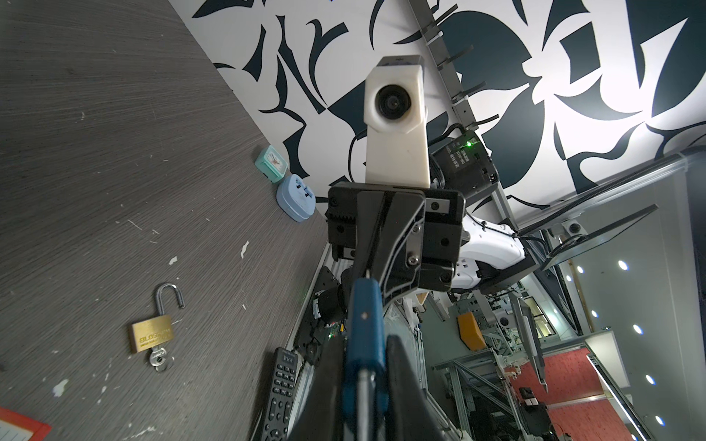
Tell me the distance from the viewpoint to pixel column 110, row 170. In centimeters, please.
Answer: 29.5 centimeters
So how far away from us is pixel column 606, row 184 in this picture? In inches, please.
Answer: 25.2 inches
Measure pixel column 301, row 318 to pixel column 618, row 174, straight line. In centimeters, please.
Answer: 84.2 centimeters
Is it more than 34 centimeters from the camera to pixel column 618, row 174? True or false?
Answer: true
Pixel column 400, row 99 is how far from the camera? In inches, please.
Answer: 5.7 inches
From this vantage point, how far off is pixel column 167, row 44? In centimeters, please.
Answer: 46.4 centimeters
